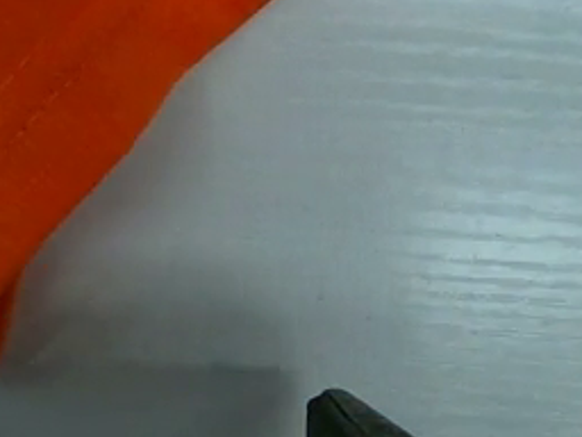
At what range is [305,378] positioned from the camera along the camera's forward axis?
0.524ft

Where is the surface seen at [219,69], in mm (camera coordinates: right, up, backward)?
(-12, 24, -146)

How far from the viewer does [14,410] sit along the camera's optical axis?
154mm

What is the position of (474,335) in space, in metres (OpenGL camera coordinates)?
(0.031, -0.021, -0.162)

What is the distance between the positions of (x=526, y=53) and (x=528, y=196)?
0.91 inches

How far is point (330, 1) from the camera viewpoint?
0.479ft

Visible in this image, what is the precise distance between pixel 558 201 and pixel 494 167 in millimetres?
13

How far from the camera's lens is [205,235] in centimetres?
15.2

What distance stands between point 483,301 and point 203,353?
0.049 metres

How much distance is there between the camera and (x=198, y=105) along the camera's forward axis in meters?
0.147

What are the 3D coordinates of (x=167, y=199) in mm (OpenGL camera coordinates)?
(-21, 3, -149)

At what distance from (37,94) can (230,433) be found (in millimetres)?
70

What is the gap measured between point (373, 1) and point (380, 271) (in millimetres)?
44

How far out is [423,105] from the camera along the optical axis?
5.97 inches

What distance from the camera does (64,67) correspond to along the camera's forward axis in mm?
135

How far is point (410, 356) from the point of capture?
0.161m

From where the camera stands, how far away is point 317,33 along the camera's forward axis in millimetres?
147

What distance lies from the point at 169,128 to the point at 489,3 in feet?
0.176
